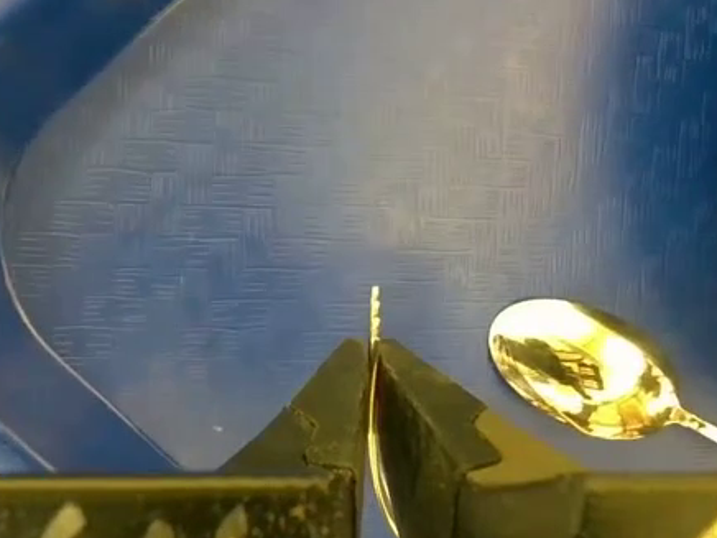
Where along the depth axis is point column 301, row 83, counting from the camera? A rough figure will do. I'd estimate 16 cm.
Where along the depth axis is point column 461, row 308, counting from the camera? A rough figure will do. I'd estimate 17 cm.
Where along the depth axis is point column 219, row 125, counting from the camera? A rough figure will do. I'd estimate 16 cm.
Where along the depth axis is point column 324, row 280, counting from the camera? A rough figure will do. I'd estimate 17 cm.
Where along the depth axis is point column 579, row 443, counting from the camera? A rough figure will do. I'd estimate 18 cm.
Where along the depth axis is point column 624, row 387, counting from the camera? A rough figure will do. I'd estimate 18 cm.
